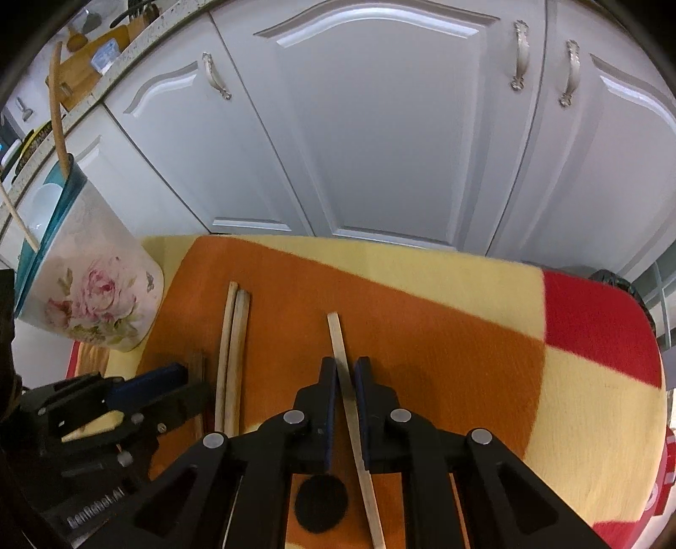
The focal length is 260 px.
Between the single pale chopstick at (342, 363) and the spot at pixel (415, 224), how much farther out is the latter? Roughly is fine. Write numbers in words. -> forty-one centimetres
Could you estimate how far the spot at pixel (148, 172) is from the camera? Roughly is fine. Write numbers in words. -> fifty-five centimetres
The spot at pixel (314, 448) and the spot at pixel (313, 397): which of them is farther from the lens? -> the spot at pixel (313, 397)
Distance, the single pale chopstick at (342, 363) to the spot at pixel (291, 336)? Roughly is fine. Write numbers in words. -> three centimetres
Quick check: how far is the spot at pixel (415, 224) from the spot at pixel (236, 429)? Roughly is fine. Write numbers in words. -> fifty-three centimetres
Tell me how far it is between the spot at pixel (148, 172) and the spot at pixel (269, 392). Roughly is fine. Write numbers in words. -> eighty centimetres
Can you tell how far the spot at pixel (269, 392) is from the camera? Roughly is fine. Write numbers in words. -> thirteen centimetres
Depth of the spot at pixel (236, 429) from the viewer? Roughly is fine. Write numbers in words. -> twelve centimetres
